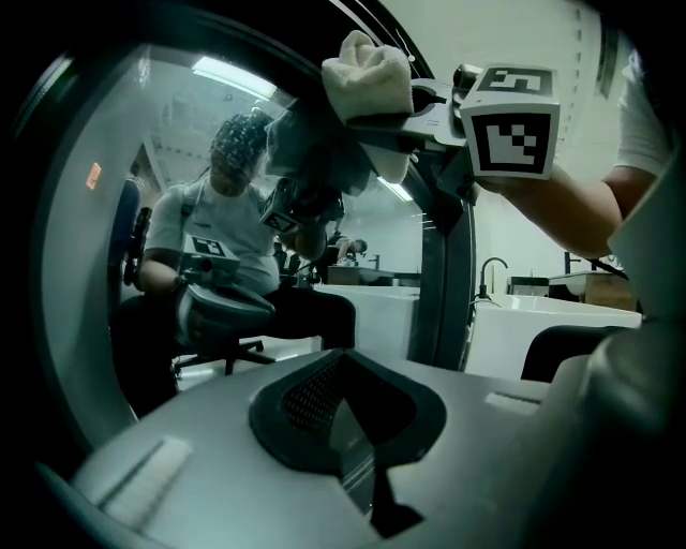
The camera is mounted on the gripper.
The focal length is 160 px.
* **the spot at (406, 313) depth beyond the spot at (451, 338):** 113 mm
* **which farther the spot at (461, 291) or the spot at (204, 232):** The spot at (461, 291)
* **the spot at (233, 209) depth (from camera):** 422 mm
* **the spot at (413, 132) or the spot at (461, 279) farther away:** The spot at (461, 279)
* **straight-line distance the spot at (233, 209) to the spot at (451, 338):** 849 mm
